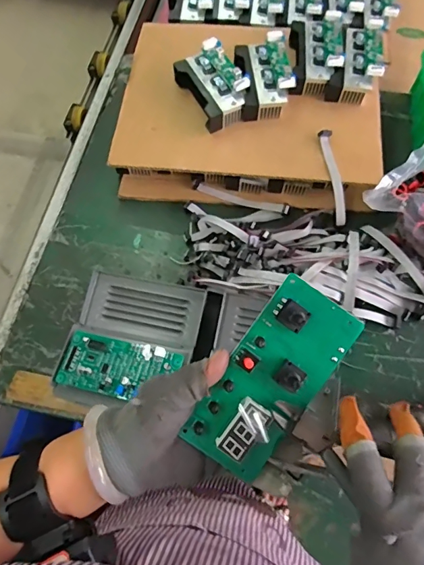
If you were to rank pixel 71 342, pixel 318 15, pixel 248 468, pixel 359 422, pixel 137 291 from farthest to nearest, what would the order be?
pixel 318 15
pixel 137 291
pixel 71 342
pixel 248 468
pixel 359 422

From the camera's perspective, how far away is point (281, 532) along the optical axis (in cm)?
45.1

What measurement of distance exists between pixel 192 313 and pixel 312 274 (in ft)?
0.544

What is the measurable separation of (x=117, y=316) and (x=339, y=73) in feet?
1.598

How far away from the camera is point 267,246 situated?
588mm

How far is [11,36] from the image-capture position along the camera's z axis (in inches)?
39.38

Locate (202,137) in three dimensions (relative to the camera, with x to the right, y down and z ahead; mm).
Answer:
(-14, -220, 644)

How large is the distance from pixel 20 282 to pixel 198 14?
1.801 feet

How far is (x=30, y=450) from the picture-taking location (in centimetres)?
30.2

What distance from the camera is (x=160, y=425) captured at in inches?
10.91

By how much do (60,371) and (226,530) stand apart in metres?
0.250

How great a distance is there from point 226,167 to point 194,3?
0.346m

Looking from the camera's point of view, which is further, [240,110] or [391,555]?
[240,110]

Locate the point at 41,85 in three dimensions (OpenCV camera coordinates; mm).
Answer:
(-360, -417, 895)

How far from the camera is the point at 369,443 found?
26.4 cm

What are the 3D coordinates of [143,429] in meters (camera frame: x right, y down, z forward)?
(-0.045, 0.096, 0.278)

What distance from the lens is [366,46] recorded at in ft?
2.119

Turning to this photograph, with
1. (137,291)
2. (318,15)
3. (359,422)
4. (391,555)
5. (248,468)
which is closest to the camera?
(391,555)

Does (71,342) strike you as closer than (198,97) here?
Yes

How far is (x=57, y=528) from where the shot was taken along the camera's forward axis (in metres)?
0.294

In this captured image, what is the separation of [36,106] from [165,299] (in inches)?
23.64

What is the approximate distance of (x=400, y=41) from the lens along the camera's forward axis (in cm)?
84.0

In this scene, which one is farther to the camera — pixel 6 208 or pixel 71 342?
pixel 6 208
